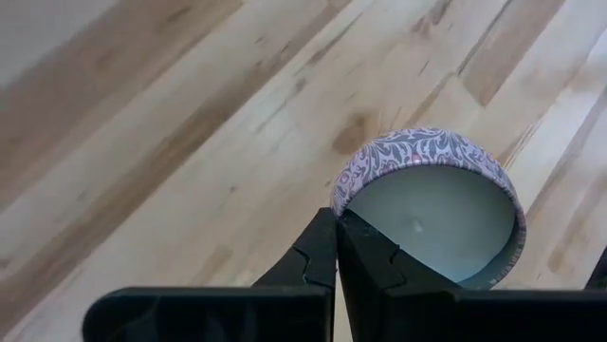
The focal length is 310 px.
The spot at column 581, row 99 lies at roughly 28.5 cm from the camera.
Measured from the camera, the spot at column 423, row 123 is 23.0 cm away.
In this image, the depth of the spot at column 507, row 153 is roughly 25.4 cm.
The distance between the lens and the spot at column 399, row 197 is 10.9 cm.
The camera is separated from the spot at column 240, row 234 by 18.7 cm.
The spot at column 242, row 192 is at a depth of 18.8 cm.
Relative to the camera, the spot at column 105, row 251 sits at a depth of 16.5 cm.
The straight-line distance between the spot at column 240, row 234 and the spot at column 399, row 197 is 11.0 cm.
